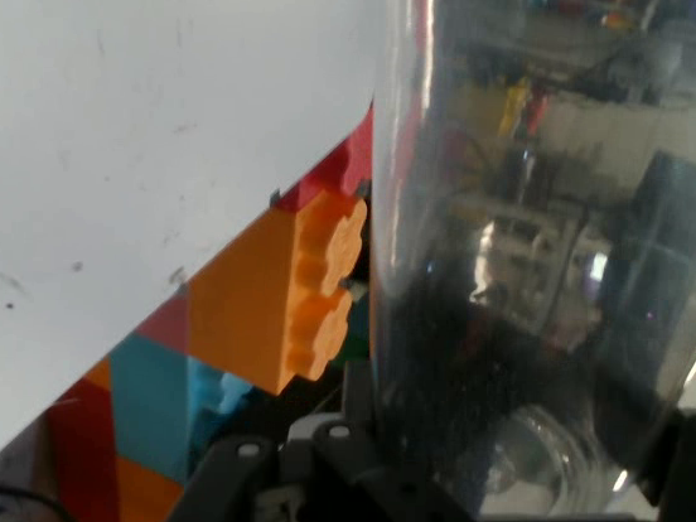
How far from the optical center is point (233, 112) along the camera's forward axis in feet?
1.51

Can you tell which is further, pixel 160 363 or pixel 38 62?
pixel 160 363

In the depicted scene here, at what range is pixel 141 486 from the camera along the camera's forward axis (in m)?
1.35

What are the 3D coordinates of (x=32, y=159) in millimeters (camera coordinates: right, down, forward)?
(-128, -41, 312)

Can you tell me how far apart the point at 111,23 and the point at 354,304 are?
2079mm

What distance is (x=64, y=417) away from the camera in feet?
4.51

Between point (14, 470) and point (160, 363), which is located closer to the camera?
point (160, 363)

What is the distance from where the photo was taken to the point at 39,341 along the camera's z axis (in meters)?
0.36

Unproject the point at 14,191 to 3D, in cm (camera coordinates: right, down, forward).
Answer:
(-13.4, -2.8, 30.8)

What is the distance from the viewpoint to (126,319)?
0.42 m

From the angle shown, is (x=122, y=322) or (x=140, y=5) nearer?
(x=140, y=5)

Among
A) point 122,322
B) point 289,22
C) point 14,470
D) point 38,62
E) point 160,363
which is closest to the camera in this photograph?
point 38,62

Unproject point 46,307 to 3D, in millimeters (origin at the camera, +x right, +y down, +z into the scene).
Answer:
(-139, 21, 352)

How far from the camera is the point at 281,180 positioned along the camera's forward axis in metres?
0.56

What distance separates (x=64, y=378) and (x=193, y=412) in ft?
2.64

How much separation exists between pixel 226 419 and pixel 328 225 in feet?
1.52

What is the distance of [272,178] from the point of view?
1.781 ft

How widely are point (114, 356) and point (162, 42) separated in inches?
35.12

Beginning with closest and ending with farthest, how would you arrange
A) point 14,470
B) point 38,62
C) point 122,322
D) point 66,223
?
point 38,62
point 66,223
point 122,322
point 14,470

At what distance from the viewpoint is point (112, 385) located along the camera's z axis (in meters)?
1.22

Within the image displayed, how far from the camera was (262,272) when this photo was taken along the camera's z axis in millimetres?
930

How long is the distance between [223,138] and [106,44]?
0.13m

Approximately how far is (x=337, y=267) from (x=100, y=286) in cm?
56.8
